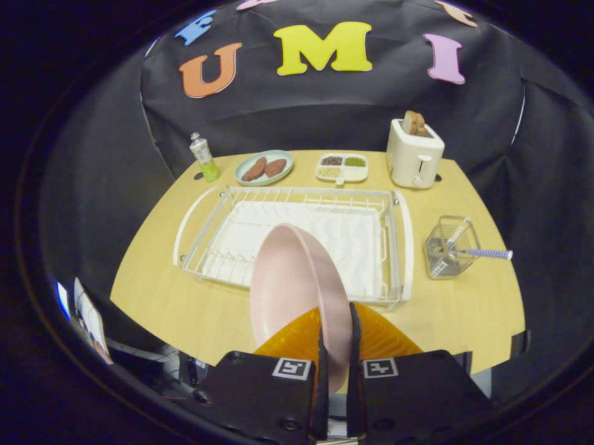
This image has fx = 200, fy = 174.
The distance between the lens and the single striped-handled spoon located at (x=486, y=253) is 7.4 in.
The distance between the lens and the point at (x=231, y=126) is 28.6 in.
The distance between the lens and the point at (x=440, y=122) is 21.3 in.
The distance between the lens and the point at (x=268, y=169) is 25.0 in.
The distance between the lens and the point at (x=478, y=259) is 11.7 in.
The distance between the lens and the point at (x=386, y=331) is 3.5 in.
